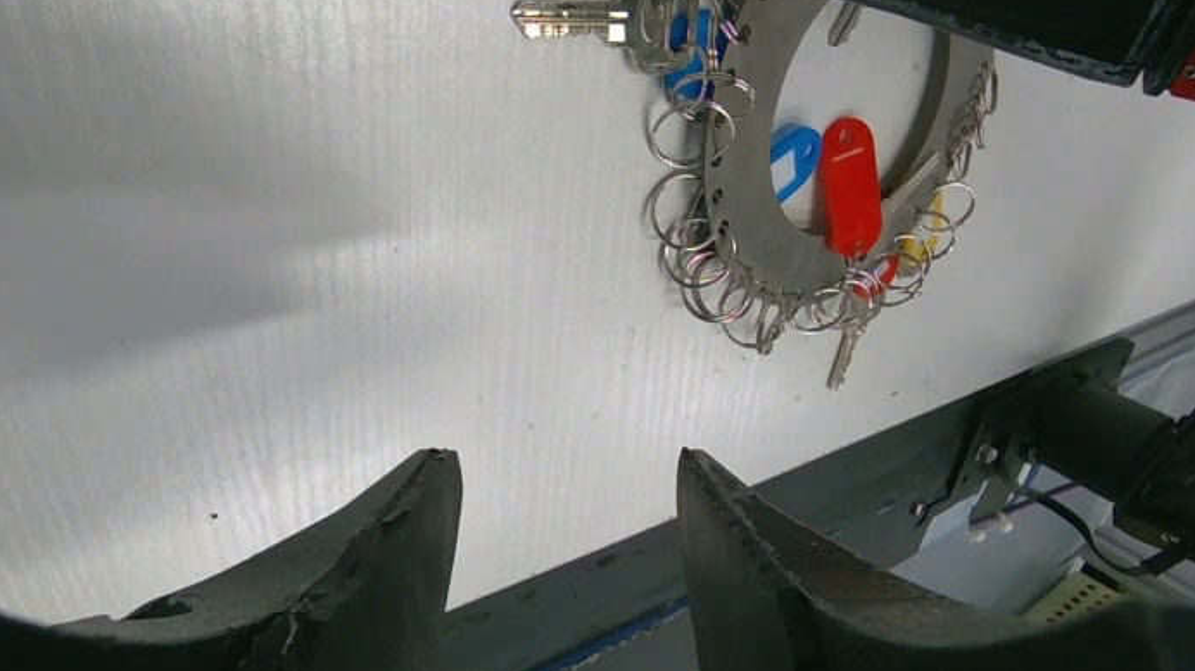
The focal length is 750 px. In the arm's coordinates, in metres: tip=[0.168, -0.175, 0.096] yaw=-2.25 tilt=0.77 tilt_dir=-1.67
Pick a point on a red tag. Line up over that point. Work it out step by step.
Red tag: at (850, 161)
Where the gripper would land: (399, 343)
Gap right in the picture: about 0.167 m
Gap up in the picture: about 0.029 m
Picture right, in the arm's axes = (cos(yaw), sin(yaw)) = (cos(-2.25), sin(-2.25)) = (-0.628, -0.778)
Picture up, in the arm's axes = (-sin(yaw), cos(yaw)) = (0.778, -0.628)
Move = gap right * picture right + gap up * picture up = 0.167 * (-0.628, -0.778) + 0.029 * (0.778, -0.628) = (-0.082, -0.148) m
New position = tip + move = (0.168, -0.175) + (-0.082, -0.148) = (0.086, -0.323) m
Length of the move = sqrt((-0.082)^2 + (-0.148)^2) = 0.169 m
Already lined up (within 0.02 m)? 0.169 >= 0.02, so no
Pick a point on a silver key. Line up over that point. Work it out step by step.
Silver key: at (631, 18)
Where the gripper would land: (399, 343)
Gap right in the picture: about 0.068 m
Gap up in the picture: about 0.077 m
Picture right, in the arm's axes = (cos(yaw), sin(yaw)) = (cos(-2.25), sin(-2.25)) = (-0.628, -0.778)
Picture up, in the arm's axes = (-sin(yaw), cos(yaw)) = (0.778, -0.628)
Move = gap right * picture right + gap up * picture up = 0.068 * (-0.628, -0.778) + 0.077 * (0.778, -0.628) = (0.017, -0.101) m
New position = tip + move = (0.168, -0.175) + (0.017, -0.101) = (0.185, -0.276) m
Length of the move = sqrt(0.017^2 + (-0.101)^2) = 0.102 m
Already lined up (within 0.02 m)? 0.102 >= 0.02, so no
